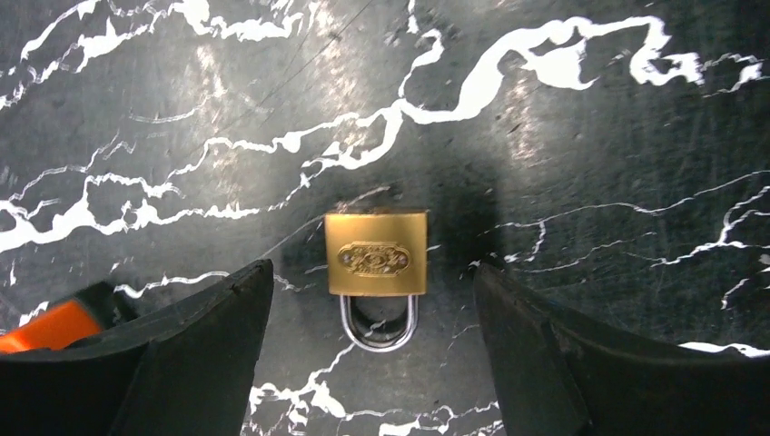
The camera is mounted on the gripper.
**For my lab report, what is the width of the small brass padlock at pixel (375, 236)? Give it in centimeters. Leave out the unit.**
3.5

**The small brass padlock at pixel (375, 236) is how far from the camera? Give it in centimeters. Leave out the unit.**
13.9

